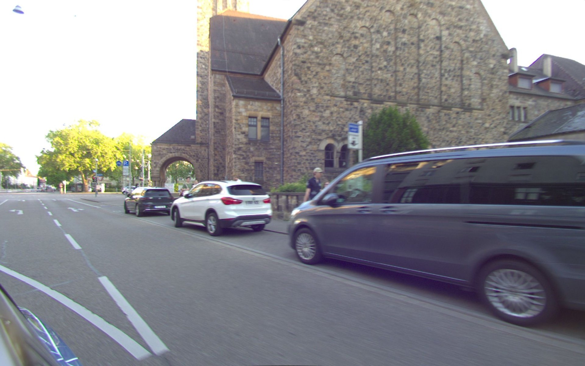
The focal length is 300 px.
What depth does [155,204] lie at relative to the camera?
1469 cm

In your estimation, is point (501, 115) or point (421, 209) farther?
point (501, 115)

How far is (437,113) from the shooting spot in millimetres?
20127

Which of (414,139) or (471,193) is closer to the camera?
(471,193)

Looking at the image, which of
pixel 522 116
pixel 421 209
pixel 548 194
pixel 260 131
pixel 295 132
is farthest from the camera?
pixel 522 116

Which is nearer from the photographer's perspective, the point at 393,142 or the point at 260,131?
the point at 393,142

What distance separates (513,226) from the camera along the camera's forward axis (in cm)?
314

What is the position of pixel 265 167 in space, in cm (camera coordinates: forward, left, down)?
(1932, 140, -87)

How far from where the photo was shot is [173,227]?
10765 mm

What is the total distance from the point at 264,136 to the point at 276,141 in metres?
0.88

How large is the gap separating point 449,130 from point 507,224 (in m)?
19.6

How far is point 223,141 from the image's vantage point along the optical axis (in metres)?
25.1

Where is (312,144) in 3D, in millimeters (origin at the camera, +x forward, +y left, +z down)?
(17704, -1406, -2144)

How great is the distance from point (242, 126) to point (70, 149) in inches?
3122

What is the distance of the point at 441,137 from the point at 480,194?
62.1ft

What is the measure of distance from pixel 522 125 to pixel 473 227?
28.6 meters

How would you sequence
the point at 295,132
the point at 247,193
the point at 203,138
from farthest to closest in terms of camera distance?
the point at 203,138 > the point at 295,132 > the point at 247,193

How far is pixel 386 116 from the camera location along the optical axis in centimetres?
1700

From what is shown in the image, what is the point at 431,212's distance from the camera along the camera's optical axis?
3757mm

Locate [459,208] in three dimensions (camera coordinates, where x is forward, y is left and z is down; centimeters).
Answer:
(354, -200, 30)

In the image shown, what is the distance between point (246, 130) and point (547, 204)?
17.2 m

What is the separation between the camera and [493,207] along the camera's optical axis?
3288mm

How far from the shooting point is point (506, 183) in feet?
10.9
